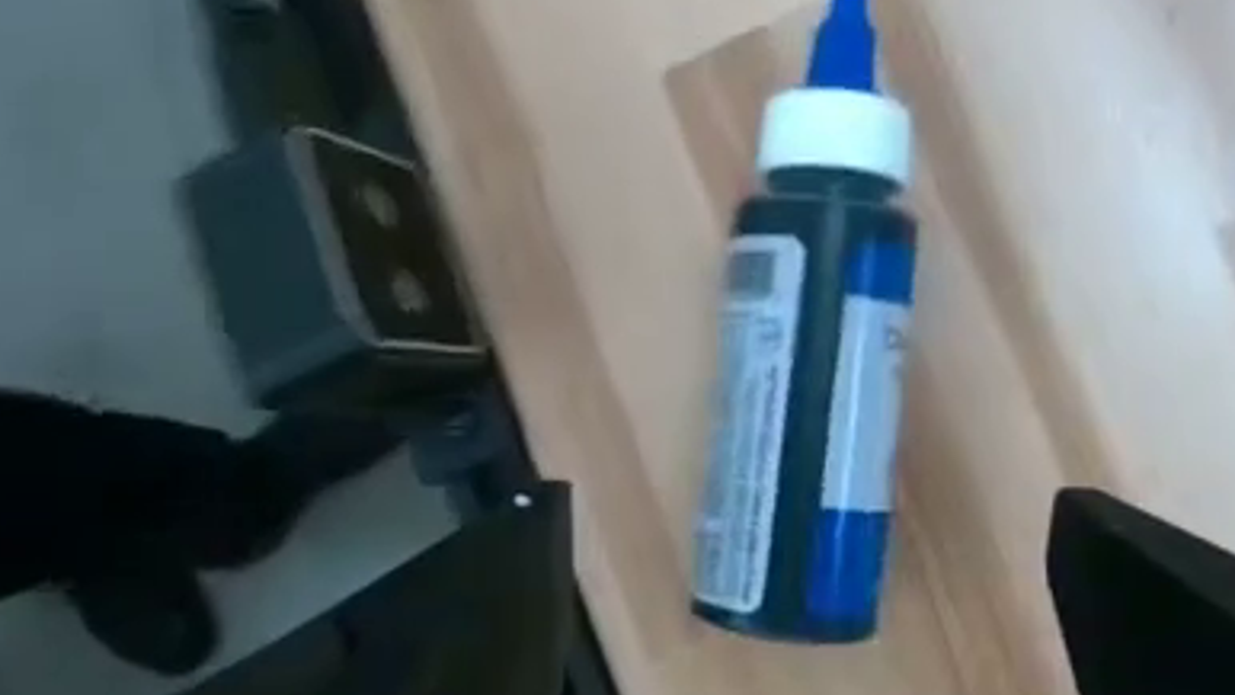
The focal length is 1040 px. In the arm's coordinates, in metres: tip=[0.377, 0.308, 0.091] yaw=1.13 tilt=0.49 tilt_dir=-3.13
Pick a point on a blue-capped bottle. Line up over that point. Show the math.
Blue-capped bottle: pixel (814, 414)
Spot straight below the gripper: (879, 489)
Gap right in the picture ≈ -0.011 m
Gap up in the picture ≈ 0.014 m
Picture right, in the arm's axes = (cos(yaw), sin(yaw)) = (cos(1.13), sin(1.13)) = (0.427, 0.904)
Picture up, in the arm's axes = (-sin(yaw), cos(yaw)) = (-0.904, 0.427)
Move = gap right × picture right + gap up × picture up = -0.011 × (0.427, 0.904) + 0.014 × (-0.904, 0.427) = (-0.017, -0.004) m
New position = tip + move = (0.377, 0.308) + (-0.017, -0.004) = (0.360, 0.304) m
Distance to move = √((-0.017)² + (-0.004)²) = 0.017 m
Already lined up (within 0.02 m)? 0.017 < 0.02, so yes
